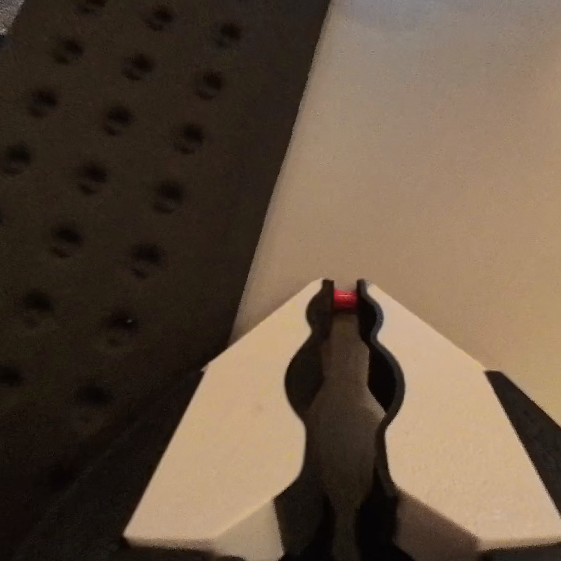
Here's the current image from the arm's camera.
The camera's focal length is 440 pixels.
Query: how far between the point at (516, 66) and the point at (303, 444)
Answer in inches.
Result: 7.4 inches.
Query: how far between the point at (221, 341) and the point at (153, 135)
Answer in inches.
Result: 2.7 inches.
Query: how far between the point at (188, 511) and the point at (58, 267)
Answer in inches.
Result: 3.8 inches.
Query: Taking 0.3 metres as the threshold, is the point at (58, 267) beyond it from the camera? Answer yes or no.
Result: No.
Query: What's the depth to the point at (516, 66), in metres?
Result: 0.184 metres.
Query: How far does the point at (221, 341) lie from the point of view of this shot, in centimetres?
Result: 14.4 centimetres.
